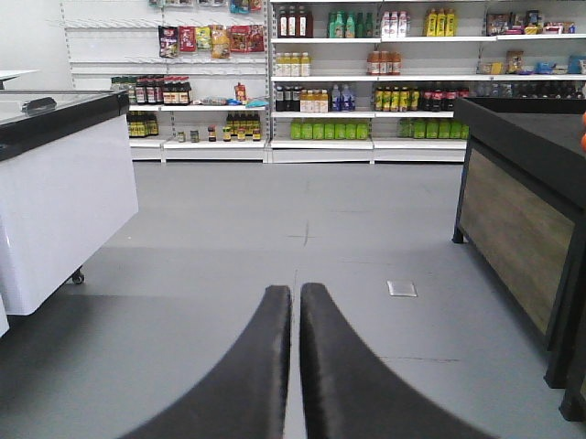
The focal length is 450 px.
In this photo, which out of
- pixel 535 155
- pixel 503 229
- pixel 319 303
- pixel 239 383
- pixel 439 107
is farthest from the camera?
pixel 439 107

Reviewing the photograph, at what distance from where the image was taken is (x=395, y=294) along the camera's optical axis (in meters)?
1.91

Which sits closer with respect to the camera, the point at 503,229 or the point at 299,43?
the point at 503,229

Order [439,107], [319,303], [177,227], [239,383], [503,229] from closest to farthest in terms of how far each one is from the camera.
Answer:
1. [239,383]
2. [319,303]
3. [503,229]
4. [177,227]
5. [439,107]

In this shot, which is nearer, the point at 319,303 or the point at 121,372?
the point at 319,303

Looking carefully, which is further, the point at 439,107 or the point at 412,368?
the point at 439,107

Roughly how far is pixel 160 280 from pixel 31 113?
96.8 cm

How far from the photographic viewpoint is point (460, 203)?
90.80 inches

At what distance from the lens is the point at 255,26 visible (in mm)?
3903

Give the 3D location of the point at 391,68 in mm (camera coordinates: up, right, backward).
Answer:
(1153, 851, -3823)

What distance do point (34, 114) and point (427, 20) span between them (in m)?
3.26

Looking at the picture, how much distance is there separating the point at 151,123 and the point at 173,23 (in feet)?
2.94

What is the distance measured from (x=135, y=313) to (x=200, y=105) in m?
2.45

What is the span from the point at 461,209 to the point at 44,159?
1.86 meters

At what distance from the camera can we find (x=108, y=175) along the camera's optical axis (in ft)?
5.48

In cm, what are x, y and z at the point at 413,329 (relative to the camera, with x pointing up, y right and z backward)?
(-46.6, 45.7, -168.9)

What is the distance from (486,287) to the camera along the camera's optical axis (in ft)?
6.46

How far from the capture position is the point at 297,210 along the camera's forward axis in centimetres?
285.6

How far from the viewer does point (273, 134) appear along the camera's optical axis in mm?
4105

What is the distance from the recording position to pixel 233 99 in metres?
4.00

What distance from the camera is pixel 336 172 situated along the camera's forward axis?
11.977ft

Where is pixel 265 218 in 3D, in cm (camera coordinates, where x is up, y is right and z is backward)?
(-8.1, -14.8, -274.4)

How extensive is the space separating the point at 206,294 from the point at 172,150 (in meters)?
2.29
